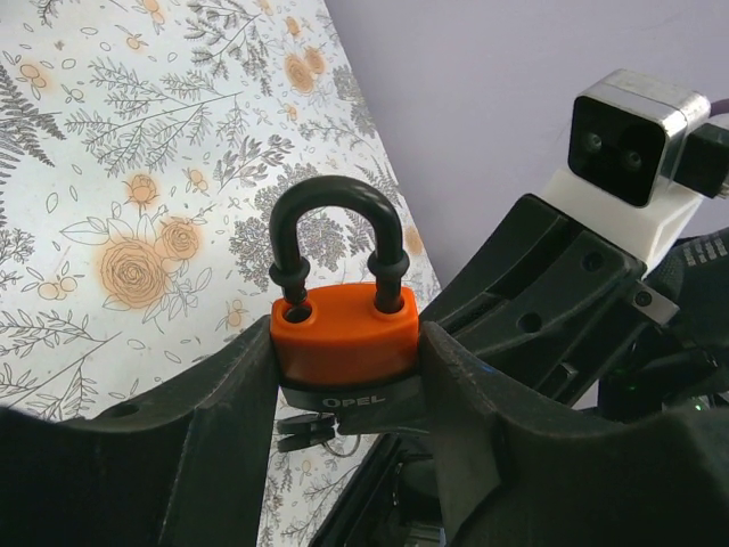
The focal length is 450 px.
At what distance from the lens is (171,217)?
0.982 feet

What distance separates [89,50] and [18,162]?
0.093 meters

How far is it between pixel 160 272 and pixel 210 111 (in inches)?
5.54

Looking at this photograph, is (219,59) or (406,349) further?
(219,59)

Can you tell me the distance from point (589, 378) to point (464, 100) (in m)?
0.422

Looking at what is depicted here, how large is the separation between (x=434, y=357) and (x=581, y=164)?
126 millimetres

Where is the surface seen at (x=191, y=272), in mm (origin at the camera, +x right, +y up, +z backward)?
(-111, 3, -303)

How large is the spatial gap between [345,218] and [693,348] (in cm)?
31.3

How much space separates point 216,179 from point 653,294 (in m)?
0.287

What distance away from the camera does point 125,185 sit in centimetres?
27.8

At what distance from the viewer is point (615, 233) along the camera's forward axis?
0.597 feet

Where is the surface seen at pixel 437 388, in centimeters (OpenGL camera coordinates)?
(2.0, -2.7, -10.9)

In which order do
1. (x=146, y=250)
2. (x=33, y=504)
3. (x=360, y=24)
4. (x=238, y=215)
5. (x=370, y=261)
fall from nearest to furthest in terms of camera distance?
1. (x=33, y=504)
2. (x=370, y=261)
3. (x=146, y=250)
4. (x=238, y=215)
5. (x=360, y=24)

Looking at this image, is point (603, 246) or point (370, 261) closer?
point (370, 261)

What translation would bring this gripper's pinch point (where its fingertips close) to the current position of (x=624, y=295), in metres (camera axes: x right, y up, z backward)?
(0.105, 0.011, -0.021)

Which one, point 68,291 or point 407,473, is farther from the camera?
point 407,473

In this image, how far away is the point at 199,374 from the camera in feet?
0.316

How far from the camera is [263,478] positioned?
0.384 ft

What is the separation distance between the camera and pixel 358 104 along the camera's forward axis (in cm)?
53.0

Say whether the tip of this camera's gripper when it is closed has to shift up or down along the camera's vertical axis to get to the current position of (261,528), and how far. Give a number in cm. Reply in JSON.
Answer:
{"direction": "down", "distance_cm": 15.3}

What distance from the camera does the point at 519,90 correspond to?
0.494 metres

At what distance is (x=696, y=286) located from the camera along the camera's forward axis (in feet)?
0.699

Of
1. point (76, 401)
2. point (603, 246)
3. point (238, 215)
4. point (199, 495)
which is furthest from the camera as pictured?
point (238, 215)

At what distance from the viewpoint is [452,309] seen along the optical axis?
18.4 cm

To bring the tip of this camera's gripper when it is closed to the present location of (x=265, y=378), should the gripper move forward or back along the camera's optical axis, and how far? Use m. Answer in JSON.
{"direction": "back", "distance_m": 0.035}

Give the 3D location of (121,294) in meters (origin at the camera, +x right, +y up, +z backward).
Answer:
(-0.138, -0.010, -0.262)

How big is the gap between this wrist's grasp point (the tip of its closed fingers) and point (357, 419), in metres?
0.032
